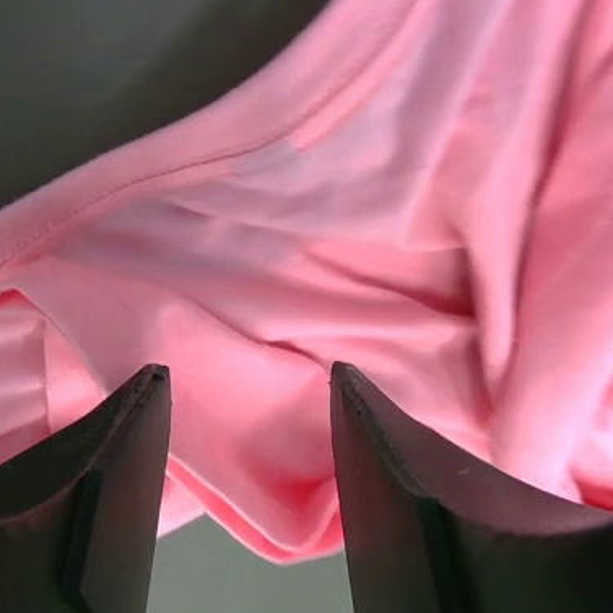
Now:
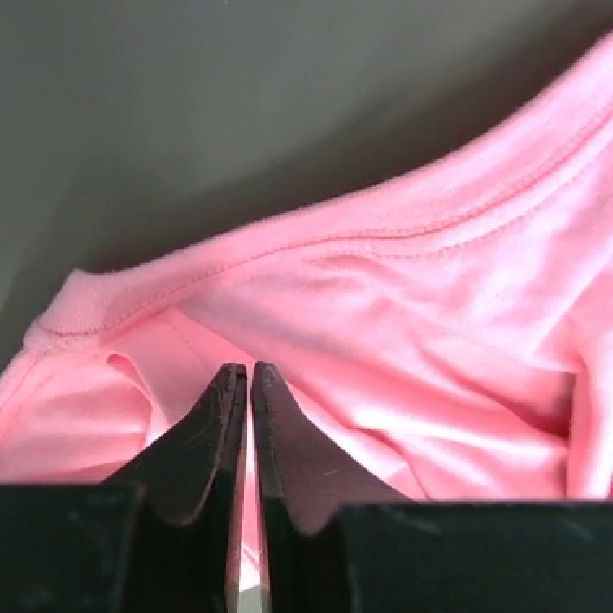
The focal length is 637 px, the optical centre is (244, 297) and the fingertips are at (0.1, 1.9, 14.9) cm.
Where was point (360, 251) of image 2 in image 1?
[218, 172]
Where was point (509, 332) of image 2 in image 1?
[383, 219]
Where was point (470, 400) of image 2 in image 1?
[369, 296]
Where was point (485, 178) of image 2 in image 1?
[317, 71]
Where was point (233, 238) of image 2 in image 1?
[83, 175]
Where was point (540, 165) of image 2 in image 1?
[366, 47]
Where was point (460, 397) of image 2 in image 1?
[359, 294]
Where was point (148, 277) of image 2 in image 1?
[3, 227]
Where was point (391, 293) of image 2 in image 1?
[259, 204]
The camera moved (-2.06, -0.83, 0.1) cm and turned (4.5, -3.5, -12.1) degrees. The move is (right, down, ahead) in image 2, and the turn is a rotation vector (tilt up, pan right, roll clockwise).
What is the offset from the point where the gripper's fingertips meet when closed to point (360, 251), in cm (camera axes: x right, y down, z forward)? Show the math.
In image 1: (218, 172)
Lens distortion: small
With the camera's turn undone = (218, 172) rotated by (-4.5, 3.5, 12.1) degrees = (278, 224)
Disparity in x = 278 - 360 = -82 px
Pixels from centre = 278 - 244 = 34 px
Depth = (focal length × move right - pixels from centre × move ahead) / disparity = (637 × (-2.06) - 34 × 0.1) / (-82) = (-1312.22 - 3.4) / (-82) = -1315.62 / (-82) = 16.0 cm
Right of the camera = (x - centre x) × depth / focal length = (360 - 244) × 16.0 / 637 = 2.9 cm
Down from the camera = (y - centre y) × depth / focal length = (251 - 297) × 16.0 / 637 = -1.2 cm
From the fingertips = (right, down, depth) - fingertips = (2.9, -1.2, 16.0) - (0.1, 1.9, 14.9) = (2.8, -3.1, 1.1) cm
Is that point where the fingertips would close? no
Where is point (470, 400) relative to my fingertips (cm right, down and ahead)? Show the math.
In image 1: (369, 296)
Lens distortion: small
With the camera's turn undone = (369, 296) rotated by (-4.5, 3.5, 12.1) degrees = (402, 377)
Disparity in x = 402 - 470 = -68 px
Pixels from centre = 402 - 244 = 158 px
Depth = (focal length × move right - pixels from centre × move ahead) / disparity = (637 × (-2.06) - 158 × 0.1) / (-68) = (-1312.22 - 15.8) / (-68) = -1328.02 / (-68) = 19.5 cm
Right of the camera = (x - centre x) × depth / focal length = (470 - 244) × 19.5 / 637 = 6.9 cm
Down from the camera = (y - centre y) × depth / focal length = (400 - 297) × 19.5 / 637 = 3.2 cm
From the fingertips = (right, down, depth) - fingertips = (6.9, 3.2, 19.5) - (0.1, 1.9, 14.9) = (6.8, 1.3, 4.6) cm
Is that point where the fingertips would close? no
